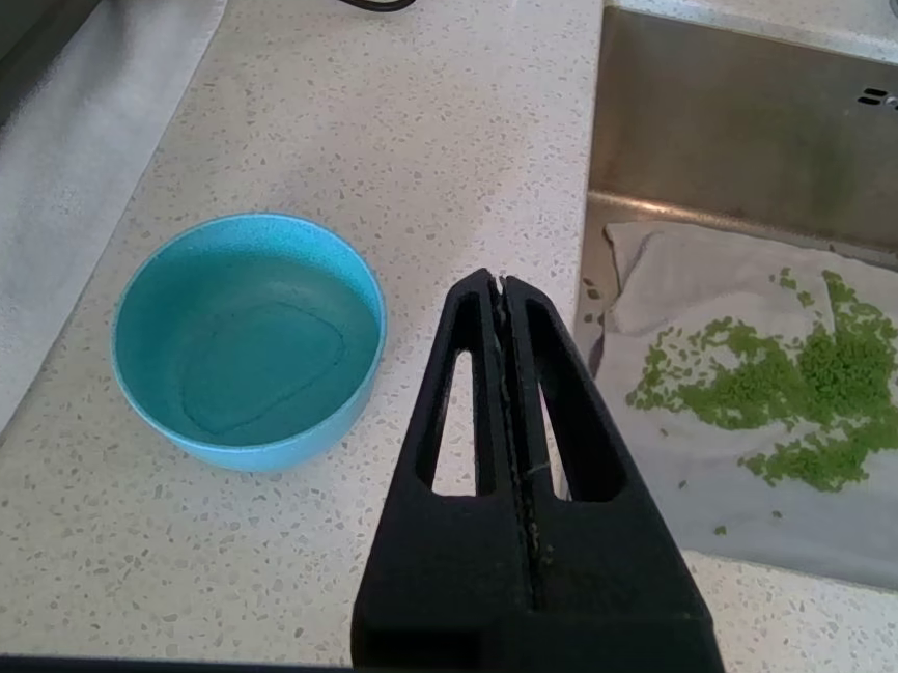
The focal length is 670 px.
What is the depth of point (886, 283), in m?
0.642
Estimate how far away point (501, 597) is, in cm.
6.9
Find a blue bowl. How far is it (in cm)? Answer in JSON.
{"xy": [250, 318], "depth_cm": 32.0}
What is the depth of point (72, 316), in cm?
32.9
